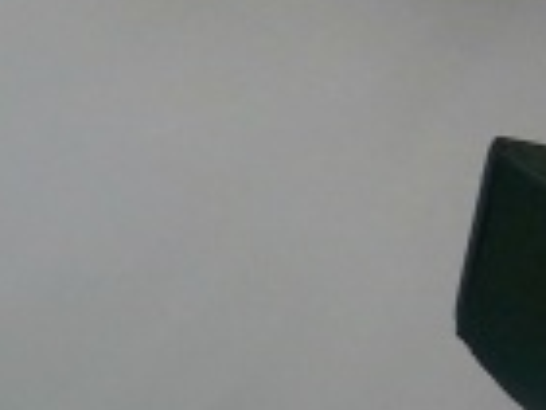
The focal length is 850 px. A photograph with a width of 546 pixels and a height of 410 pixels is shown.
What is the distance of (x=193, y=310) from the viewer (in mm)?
223

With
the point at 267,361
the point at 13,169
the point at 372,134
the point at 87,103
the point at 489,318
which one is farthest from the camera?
the point at 372,134

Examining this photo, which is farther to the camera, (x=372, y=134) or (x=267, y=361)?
(x=372, y=134)

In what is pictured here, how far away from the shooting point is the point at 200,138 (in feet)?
0.88

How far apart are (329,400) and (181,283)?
0.05 m

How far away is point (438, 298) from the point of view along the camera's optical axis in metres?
0.25

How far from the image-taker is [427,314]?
24.2 centimetres

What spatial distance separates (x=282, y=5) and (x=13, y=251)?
152 millimetres

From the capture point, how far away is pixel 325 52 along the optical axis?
31.0 cm

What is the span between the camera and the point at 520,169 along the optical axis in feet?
0.32

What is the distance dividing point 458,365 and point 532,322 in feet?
0.47

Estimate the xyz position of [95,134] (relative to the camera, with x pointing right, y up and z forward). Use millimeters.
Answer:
(-54, 22, 257)

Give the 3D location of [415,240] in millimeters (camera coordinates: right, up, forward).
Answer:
(39, -10, 260)

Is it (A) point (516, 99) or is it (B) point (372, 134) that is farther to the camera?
(A) point (516, 99)

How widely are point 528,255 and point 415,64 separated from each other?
0.23 meters

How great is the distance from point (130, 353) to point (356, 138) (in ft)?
0.36

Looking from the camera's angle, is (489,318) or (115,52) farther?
(115,52)

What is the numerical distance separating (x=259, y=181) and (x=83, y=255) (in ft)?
0.20

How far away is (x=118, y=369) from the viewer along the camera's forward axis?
0.677 feet

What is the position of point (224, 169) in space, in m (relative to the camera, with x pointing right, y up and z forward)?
(-0.015, 0.011, 0.260)

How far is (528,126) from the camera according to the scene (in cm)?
30.6

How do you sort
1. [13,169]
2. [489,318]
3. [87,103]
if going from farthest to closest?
[87,103], [13,169], [489,318]

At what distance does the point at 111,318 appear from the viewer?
215mm
